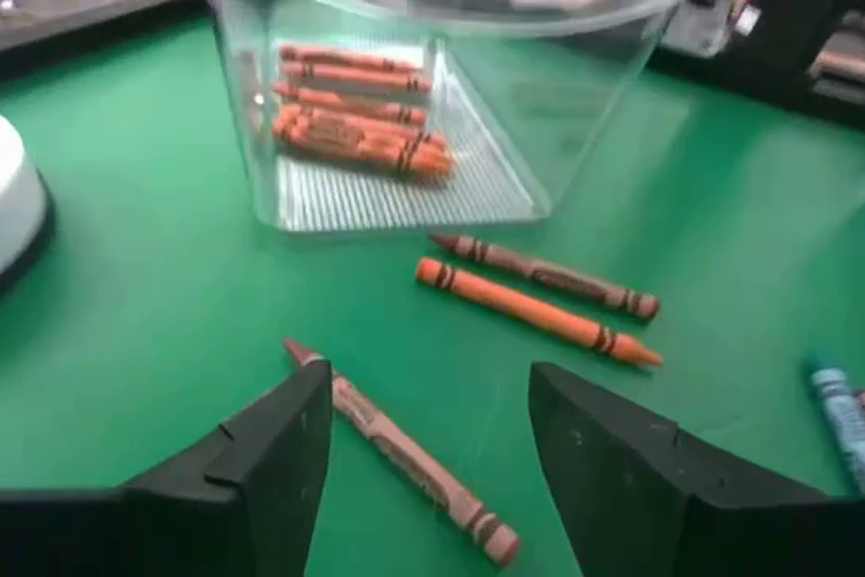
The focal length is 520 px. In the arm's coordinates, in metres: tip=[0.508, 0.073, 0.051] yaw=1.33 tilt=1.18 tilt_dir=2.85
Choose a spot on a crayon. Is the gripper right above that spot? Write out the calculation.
Crayon: at (406, 454)
Where the gripper would land: (400, 491)
Gap right in the image: about 0.000 m
Gap up in the image: about 0.008 m
Image right, in the arm's axes = (cos(yaw), sin(yaw)) = (cos(1.33), sin(1.33)) = (0.238, 0.971)
Image up, in the arm's axes = (-sin(yaw), cos(yaw)) = (-0.971, 0.238)
Move = gap right * image right + gap up * image up = 0.000 * (0.238, 0.971) + 0.008 * (-0.971, 0.238) = (-0.008, 0.002) m
New position = tip + move = (0.508, 0.073) + (-0.008, 0.002) = (0.500, 0.075) m
Distance to move = sqrt((-0.008)^2 + 0.002^2) = 0.008 m
Lined up (within 0.02 m)? 0.008 < 0.02, so yes
